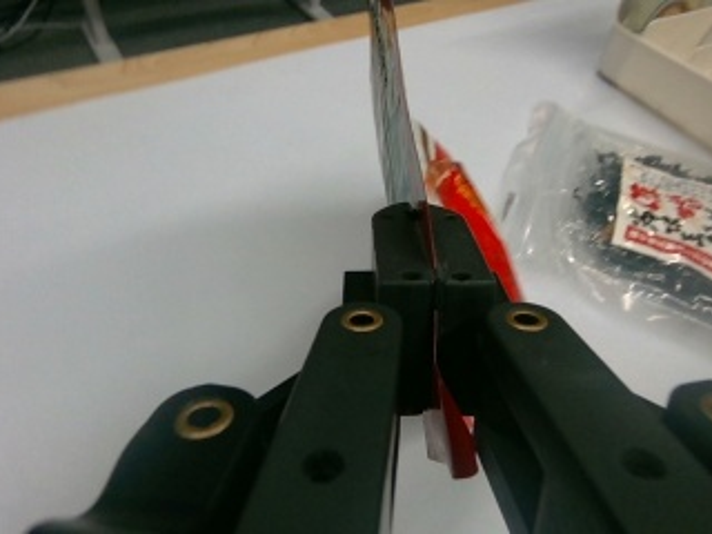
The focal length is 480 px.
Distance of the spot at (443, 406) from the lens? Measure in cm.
9 centimetres
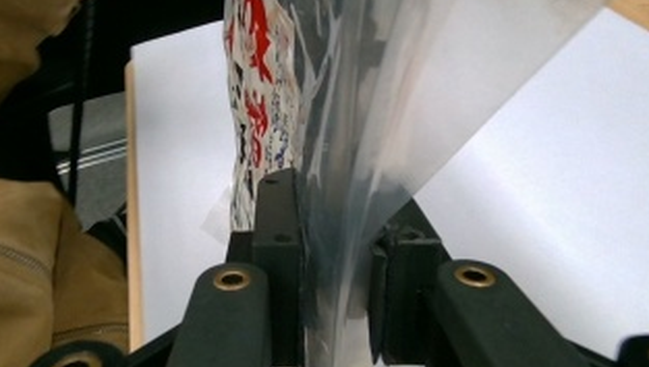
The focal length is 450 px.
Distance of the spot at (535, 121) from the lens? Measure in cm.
39 centimetres
